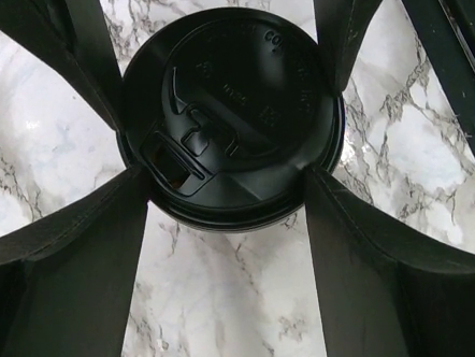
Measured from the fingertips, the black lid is 0.025 metres away.
